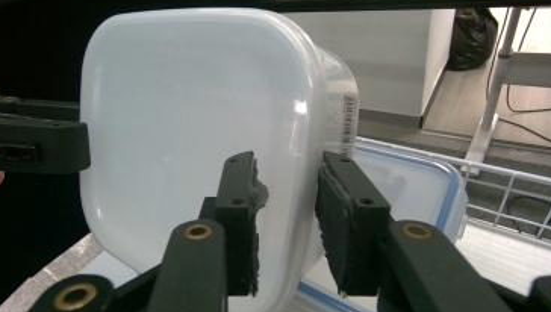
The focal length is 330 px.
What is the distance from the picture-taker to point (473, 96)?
187.8cm

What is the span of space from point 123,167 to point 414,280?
0.154 m

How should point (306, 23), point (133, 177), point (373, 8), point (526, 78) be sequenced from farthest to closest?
point (306, 23) > point (526, 78) > point (373, 8) > point (133, 177)

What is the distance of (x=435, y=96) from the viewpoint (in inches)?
75.87

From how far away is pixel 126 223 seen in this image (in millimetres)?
174

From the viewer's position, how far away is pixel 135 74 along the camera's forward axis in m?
0.157

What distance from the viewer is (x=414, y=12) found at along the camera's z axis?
4.602ft

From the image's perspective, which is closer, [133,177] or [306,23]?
[133,177]

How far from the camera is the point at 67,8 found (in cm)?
95.2

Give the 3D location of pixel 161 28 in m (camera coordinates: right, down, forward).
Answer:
(-0.049, -0.055, 0.138)

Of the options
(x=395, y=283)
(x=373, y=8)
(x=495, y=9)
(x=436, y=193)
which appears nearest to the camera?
(x=395, y=283)

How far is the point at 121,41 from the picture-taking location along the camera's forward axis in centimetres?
15.7

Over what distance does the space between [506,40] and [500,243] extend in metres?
1.434

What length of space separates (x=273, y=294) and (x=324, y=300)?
0.154 feet

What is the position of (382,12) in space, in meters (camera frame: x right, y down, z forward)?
(0.462, -0.622, 1.459)

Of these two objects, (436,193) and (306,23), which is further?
(306,23)

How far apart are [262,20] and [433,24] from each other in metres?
1.617

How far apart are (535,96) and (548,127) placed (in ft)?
0.929

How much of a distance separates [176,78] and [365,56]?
1.628 metres

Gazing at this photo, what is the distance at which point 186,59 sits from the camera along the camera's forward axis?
5.27 inches

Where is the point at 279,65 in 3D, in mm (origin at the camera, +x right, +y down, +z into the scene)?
(1, -28, 101)

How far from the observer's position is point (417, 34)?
1.455 metres

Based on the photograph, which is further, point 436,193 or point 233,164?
point 436,193
